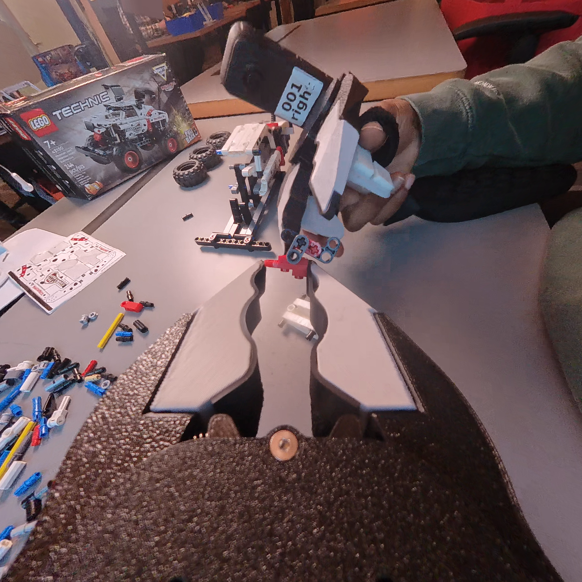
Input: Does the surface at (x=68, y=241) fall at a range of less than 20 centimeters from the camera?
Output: No
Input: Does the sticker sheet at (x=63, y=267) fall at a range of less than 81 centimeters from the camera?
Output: Yes
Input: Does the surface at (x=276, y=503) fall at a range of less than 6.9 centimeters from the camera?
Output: Yes
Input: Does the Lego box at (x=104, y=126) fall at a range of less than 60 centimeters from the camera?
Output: Yes
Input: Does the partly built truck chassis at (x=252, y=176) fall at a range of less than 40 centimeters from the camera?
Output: Yes
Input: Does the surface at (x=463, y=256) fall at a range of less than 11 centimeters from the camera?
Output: No
